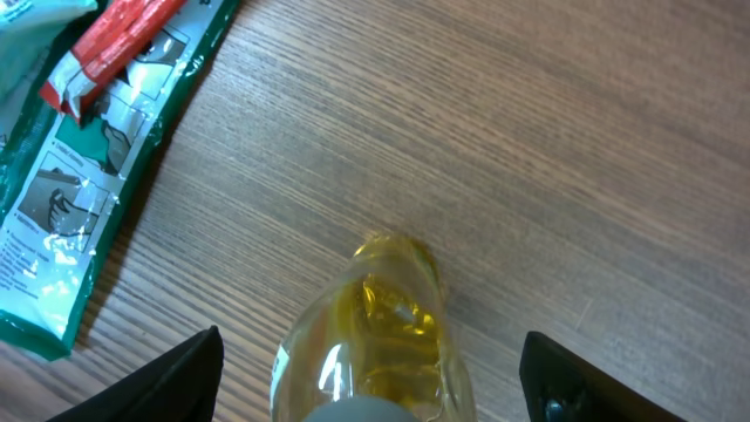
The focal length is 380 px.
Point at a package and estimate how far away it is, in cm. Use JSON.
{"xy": [131, 21], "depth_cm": 19.3}
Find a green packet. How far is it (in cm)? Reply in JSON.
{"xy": [72, 165], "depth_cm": 21.2}
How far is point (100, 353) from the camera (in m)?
0.23
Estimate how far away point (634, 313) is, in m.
0.19
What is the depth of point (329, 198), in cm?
20.9
